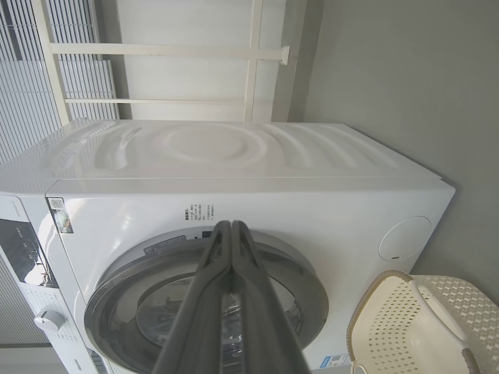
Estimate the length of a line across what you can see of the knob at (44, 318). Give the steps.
True size ≈ 5.6 cm
Edges: (36, 314), (60, 326)
Size in pixels = √((60 − 36)² + (326 − 314)²) = 27 px
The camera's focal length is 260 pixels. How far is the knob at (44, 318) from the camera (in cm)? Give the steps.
Distance from the camera = focal length × true size / size in pixels = 260 × 5.6 / 27 = 53.9 cm
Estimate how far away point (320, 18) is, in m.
0.973
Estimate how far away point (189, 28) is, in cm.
111.5
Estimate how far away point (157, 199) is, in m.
0.405
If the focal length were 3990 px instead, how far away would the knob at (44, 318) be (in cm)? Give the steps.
Distance from the camera = focal length × true size / size in pixels = 3990 × 5.6 / 27 = 827.6 cm
